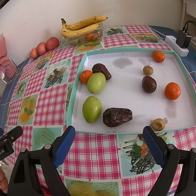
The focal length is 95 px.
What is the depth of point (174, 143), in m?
0.146
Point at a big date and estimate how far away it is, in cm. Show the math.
Pixel: (117, 117)
Opposite edges: (102, 117), (132, 117)
Apparent size = 132 - 102 = 30 px
Actual size ~ 5.4 cm
Distance = focal length * actual size / apparent size = 95 * 5.4 / 30 = 17.1 cm
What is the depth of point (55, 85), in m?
0.264
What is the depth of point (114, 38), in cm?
33.0
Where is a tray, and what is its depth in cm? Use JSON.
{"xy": [84, 60], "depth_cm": 25.8}
